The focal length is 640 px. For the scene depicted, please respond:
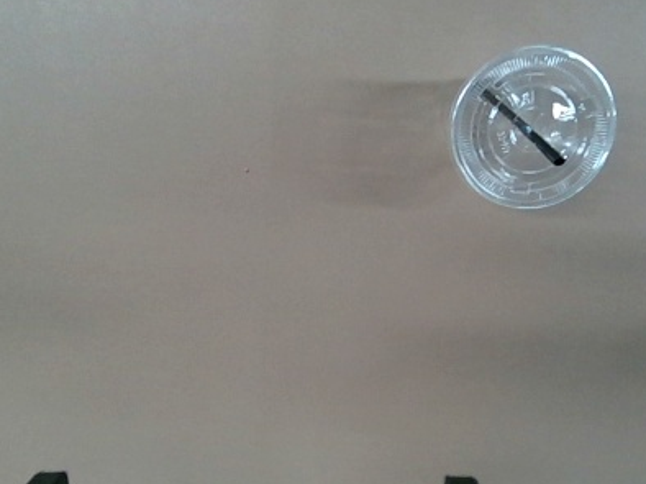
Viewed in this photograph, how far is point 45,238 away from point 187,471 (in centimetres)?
26.8

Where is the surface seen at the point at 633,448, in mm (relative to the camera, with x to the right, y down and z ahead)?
(294, 196, 599)

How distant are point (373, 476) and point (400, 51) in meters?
0.398

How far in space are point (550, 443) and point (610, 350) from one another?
107 mm

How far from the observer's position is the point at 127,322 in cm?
58.7

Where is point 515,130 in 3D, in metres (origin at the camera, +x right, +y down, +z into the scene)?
(0.118, -0.068, 0.394)

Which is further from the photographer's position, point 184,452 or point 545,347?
point 184,452

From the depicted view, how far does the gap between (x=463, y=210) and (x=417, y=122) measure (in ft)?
0.281

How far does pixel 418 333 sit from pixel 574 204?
17.5cm

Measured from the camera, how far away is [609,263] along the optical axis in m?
0.555

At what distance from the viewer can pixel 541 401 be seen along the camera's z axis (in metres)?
0.591

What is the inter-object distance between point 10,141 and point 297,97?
25.5 centimetres

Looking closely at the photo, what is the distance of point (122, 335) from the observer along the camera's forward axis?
1.939 ft

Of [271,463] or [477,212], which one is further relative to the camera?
[271,463]

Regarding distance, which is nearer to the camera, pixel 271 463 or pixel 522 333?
pixel 522 333

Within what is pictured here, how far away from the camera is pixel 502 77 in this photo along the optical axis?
15.19 inches

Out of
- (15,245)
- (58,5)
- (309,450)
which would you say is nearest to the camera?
(58,5)

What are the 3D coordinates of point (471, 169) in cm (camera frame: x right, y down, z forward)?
(9.2, -4.5, 40.0)

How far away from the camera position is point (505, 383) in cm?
58.8

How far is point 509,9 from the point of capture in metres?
0.506

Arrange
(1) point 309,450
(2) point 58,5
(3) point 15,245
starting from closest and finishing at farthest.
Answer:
1. (2) point 58,5
2. (3) point 15,245
3. (1) point 309,450

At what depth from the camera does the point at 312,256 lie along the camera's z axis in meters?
0.564

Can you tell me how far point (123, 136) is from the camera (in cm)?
54.3
